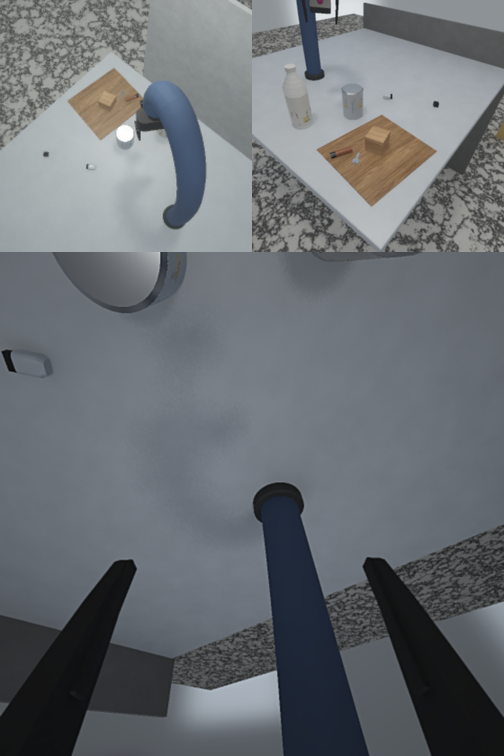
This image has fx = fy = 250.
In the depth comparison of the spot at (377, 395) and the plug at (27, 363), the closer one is the plug at (27, 363).
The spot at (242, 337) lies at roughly 292 millimeters from the camera.
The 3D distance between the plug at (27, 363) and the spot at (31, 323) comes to 40 millimeters.
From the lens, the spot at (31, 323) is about 271 millimeters away.
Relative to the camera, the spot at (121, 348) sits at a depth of 291 millimeters.
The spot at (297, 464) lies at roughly 416 millimeters from the camera.
